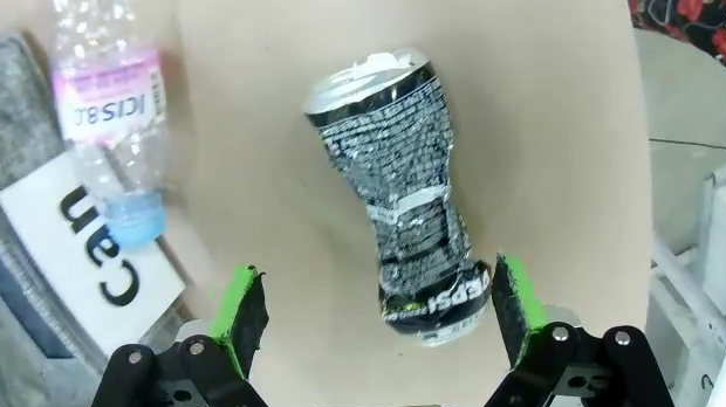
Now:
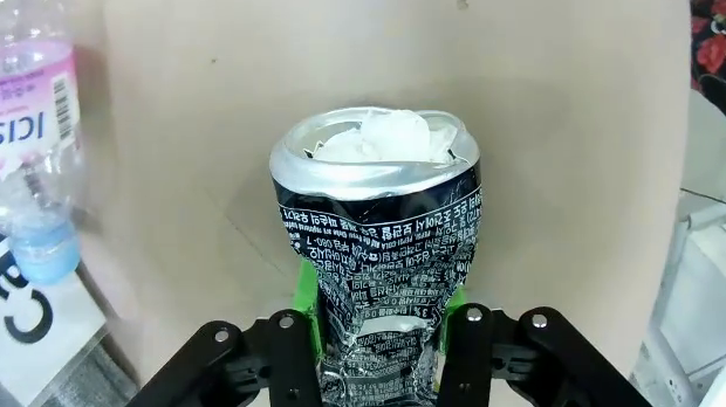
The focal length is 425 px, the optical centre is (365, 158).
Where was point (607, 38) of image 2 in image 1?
out of view
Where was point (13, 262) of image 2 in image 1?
[106, 234]
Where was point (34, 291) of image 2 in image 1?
[124, 261]
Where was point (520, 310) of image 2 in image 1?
[534, 225]
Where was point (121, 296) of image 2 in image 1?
[198, 262]
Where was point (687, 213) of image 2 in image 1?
[711, 170]
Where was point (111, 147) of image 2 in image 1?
[190, 128]
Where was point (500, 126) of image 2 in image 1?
[485, 69]
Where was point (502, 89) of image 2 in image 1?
[482, 40]
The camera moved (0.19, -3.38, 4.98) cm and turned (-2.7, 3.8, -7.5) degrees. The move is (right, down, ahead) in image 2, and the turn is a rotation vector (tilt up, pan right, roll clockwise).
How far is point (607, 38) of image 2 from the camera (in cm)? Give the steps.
Same point in image 1: out of view, so can't triangulate
Depth ≈ 13.4 cm
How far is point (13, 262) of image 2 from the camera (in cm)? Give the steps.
Same point in image 1: (106, 234)
Lens distortion: too large to triangulate
Depth ≈ 14.1 cm
